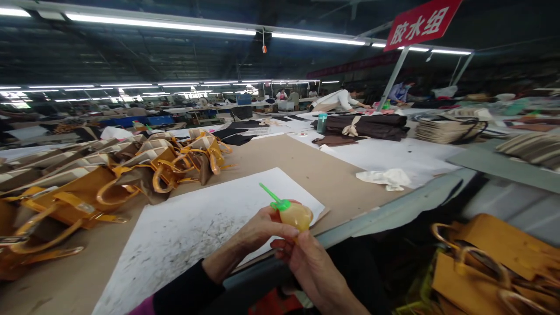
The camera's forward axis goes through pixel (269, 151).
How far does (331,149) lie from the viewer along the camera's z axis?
2.732 ft

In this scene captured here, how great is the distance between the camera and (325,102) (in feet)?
7.084

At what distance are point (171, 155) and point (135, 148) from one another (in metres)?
0.258

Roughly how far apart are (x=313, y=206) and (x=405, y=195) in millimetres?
322

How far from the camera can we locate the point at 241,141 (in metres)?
1.052

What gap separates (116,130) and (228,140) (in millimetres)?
1065

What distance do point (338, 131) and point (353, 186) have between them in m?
0.789

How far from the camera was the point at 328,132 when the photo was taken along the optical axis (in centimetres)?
116.7

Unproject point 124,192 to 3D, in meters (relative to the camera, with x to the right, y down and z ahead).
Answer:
(-0.499, 0.189, 0.468)

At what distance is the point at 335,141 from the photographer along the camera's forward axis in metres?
0.959

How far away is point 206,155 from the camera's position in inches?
22.12

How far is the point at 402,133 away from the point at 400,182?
733 mm

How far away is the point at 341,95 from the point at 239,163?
218.5 centimetres

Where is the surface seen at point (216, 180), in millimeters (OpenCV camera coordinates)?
(-230, 164, 594)

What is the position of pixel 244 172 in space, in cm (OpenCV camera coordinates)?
(-11.4, 12.5, 63.6)

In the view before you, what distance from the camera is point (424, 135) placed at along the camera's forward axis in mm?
924

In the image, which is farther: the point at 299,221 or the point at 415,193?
the point at 415,193

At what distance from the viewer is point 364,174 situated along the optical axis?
21.61 inches

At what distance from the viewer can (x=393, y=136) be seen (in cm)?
97.2
